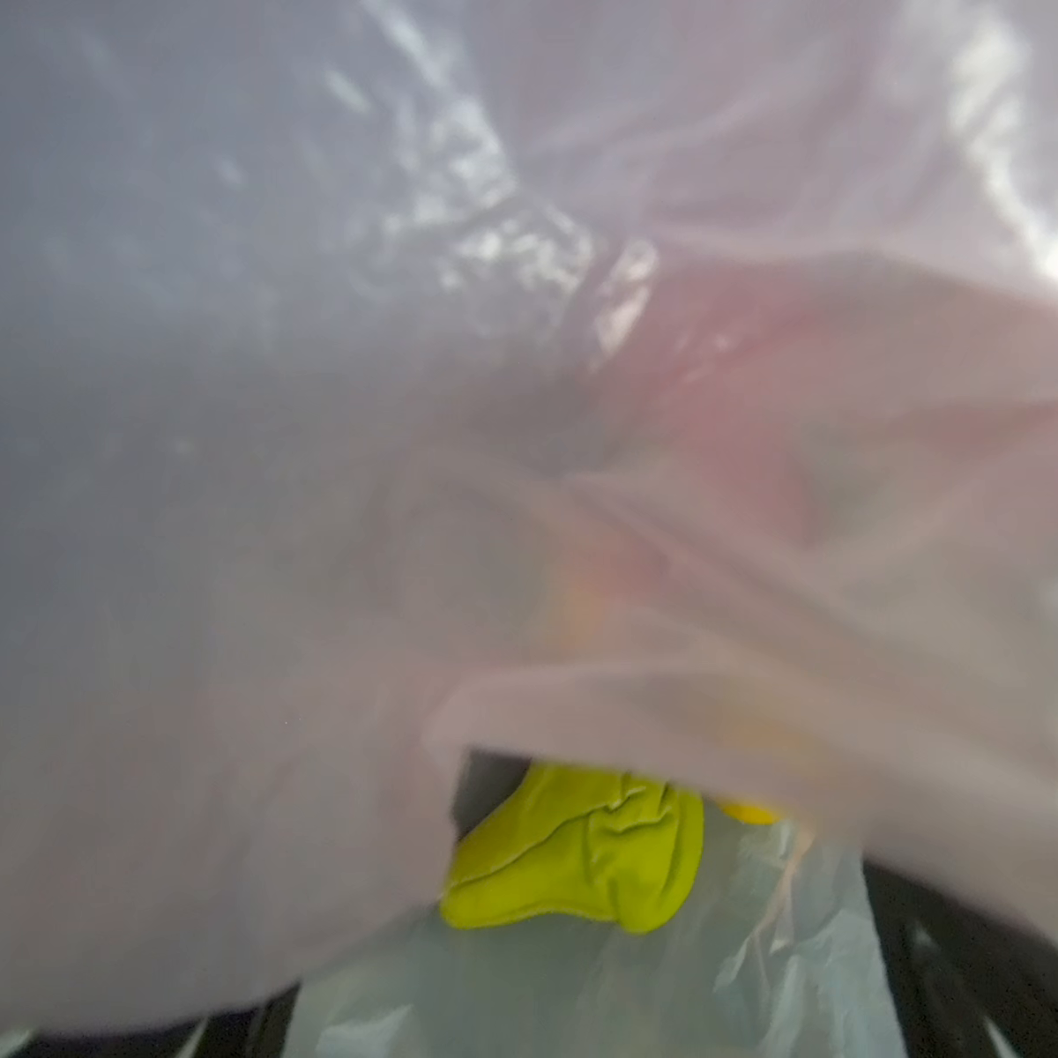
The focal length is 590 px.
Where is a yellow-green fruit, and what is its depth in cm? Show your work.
Pixel: (582, 852)
Endpoints: (459, 844), (702, 852)
Apparent size = sqrt((702 - 459)^2 + (852 - 844)^2) = 243 px
Actual size: about 7.9 cm
Depth = focal length * actual size / apparent size = 590 * 7.9 / 243 = 19.2 cm
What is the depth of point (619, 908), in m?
0.183
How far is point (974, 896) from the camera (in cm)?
21.5
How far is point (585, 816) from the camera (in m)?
0.184
